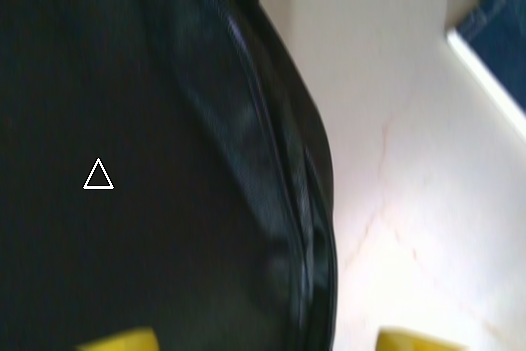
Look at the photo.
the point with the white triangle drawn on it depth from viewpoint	18.7 cm
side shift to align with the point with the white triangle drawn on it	Left by 8.4 cm
